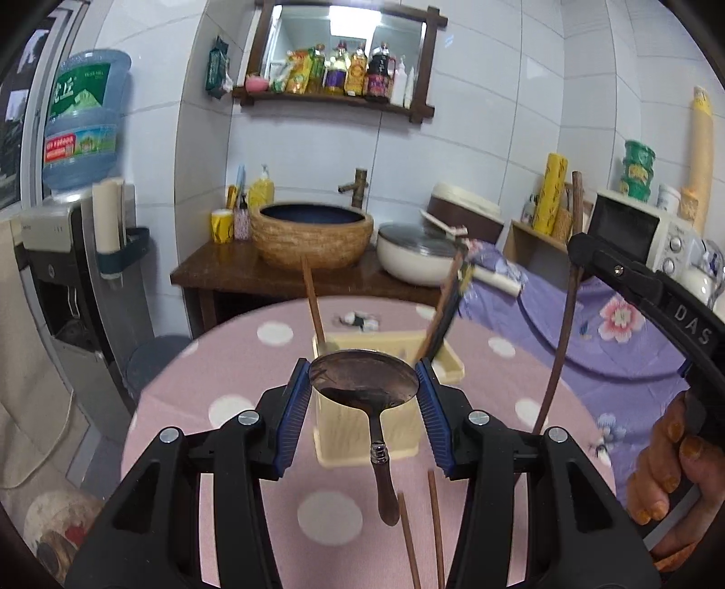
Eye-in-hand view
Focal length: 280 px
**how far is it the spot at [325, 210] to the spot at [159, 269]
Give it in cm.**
Approximately 61.1 centimeters.

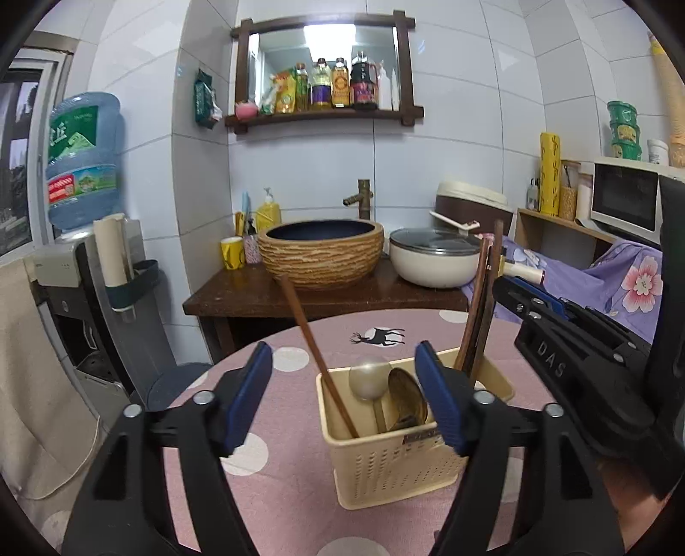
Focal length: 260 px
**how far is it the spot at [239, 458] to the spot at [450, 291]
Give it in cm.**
Approximately 63.2 centimeters.

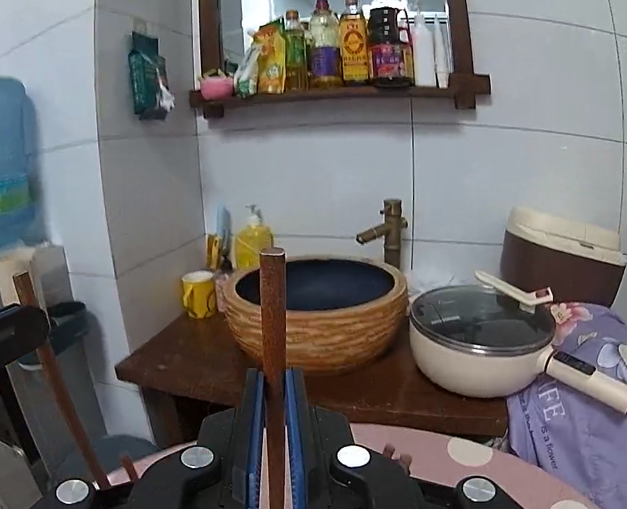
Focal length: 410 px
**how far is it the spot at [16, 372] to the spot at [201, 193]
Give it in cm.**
Approximately 70.1 centimeters.

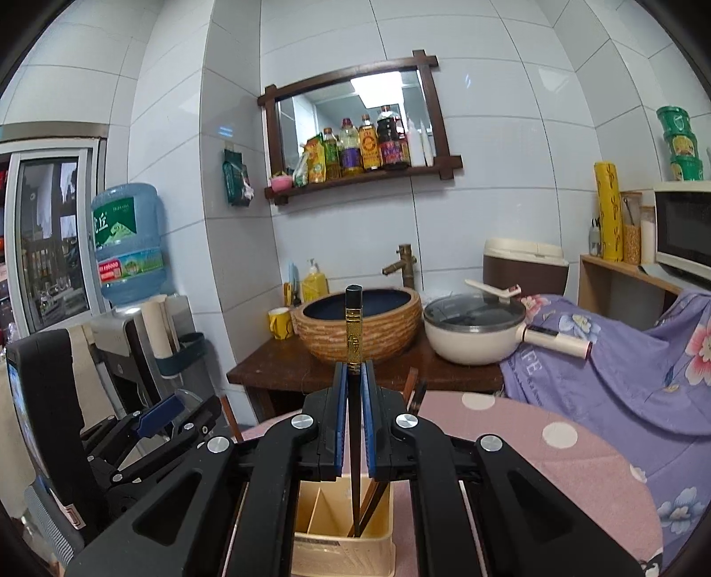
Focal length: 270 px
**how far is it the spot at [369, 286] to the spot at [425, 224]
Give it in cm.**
Approximately 32.2 centimeters.

